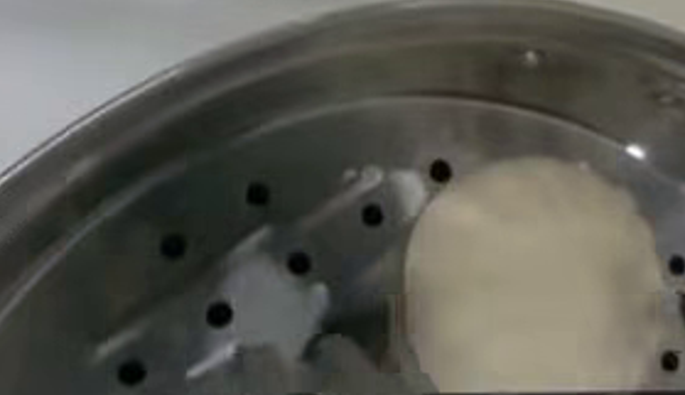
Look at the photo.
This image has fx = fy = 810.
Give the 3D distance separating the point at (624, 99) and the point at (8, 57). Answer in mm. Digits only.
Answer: 277
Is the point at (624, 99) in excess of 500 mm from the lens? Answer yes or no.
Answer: No.
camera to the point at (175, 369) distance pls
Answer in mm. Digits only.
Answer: 227
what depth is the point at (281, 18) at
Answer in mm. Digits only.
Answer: 394
